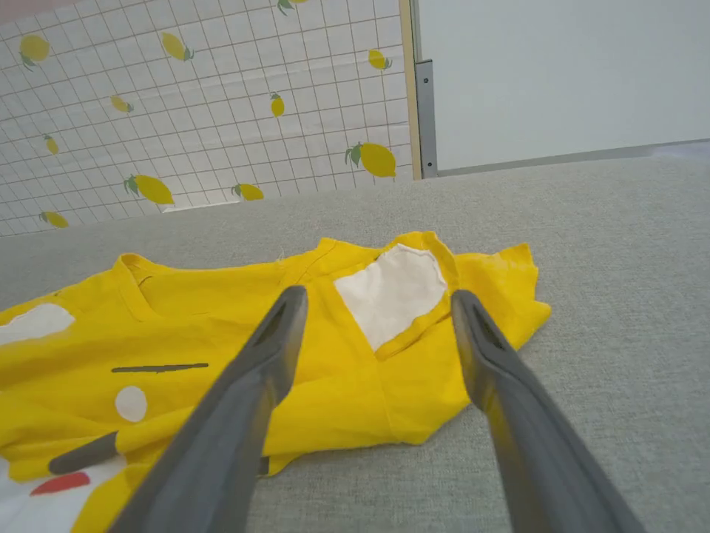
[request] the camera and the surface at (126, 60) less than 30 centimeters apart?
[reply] Nope.
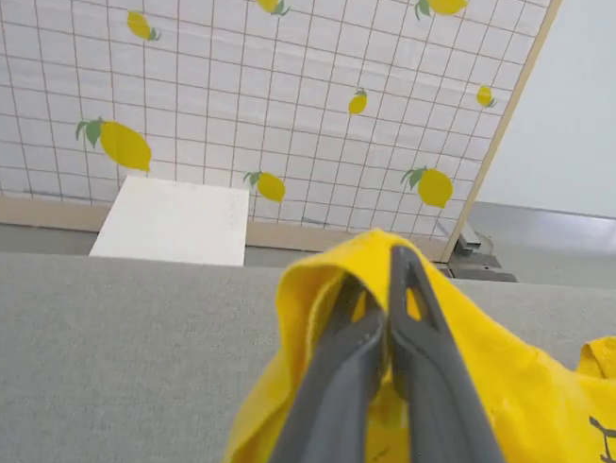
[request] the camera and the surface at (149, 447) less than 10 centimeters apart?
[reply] Nope.
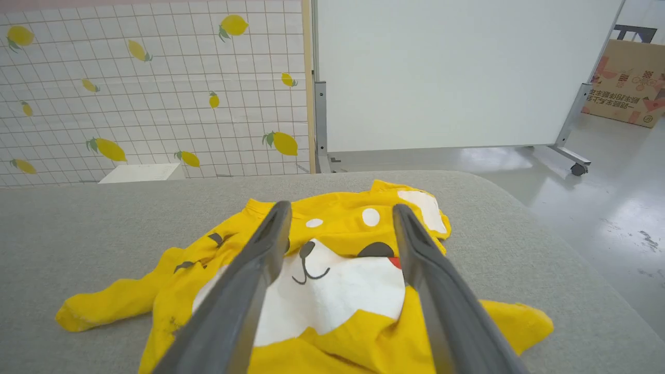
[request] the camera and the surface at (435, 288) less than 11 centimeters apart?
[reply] Yep.
